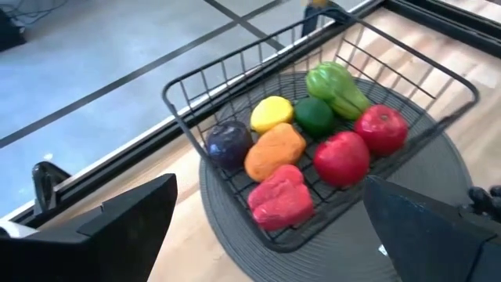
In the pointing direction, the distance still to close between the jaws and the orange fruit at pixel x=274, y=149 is 20 cm.
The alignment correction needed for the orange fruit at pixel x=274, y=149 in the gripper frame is 2 cm to the right and 6 cm down.
